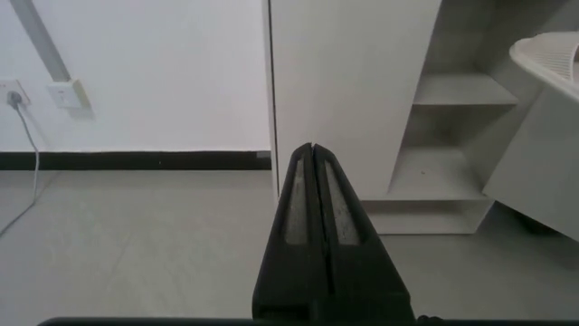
Euclidean point x=158, y=214–point x=204, y=15 (mm): 573
distance from point x=204, y=206 to point x=439, y=169 (mm): 684
the cabinet seen at x=353, y=81 → point x=447, y=109 length (mm): 474
